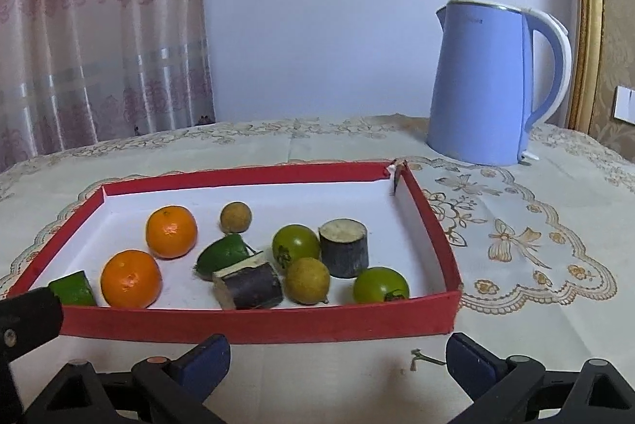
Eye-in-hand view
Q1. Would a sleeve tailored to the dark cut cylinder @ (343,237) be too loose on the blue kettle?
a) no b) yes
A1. a)

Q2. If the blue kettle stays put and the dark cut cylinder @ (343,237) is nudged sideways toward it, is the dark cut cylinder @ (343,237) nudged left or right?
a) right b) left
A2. a)

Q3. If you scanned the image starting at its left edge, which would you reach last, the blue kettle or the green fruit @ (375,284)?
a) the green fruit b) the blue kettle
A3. b)

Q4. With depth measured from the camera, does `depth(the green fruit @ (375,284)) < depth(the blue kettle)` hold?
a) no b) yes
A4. b)

